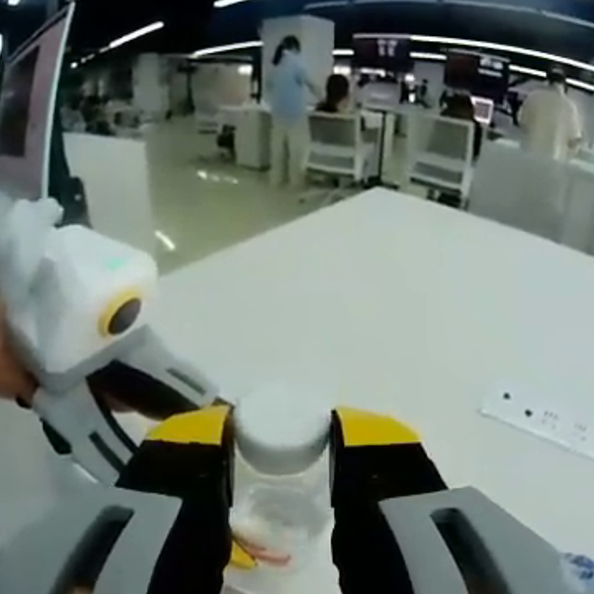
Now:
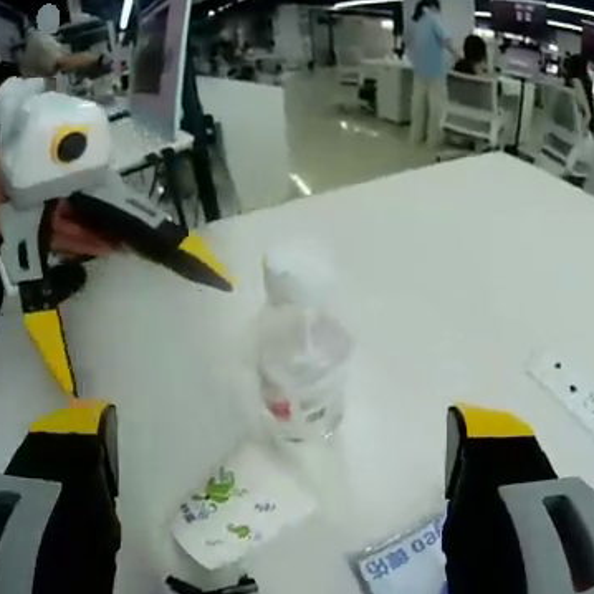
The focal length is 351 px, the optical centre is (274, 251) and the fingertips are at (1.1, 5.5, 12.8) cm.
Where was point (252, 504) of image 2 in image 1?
out of view
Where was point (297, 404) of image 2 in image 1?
[296, 554]
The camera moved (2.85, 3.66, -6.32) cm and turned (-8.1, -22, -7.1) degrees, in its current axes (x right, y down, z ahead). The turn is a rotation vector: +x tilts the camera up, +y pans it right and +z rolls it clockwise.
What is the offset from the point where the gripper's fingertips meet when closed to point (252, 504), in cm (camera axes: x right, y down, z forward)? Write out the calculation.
Same point in image 1: out of view, so can't triangulate
Depth ~ 16.4 cm
Right of the camera ~ -1.2 cm
Down from the camera ~ 14.7 cm
Offset = (right, down, depth) - fingertips = (-1.2, 14.7, 16.4) - (1.1, 5.5, 12.8) = (-2.3, 9.2, 3.6) cm
If I closed now, would that point be between the fingertips? no
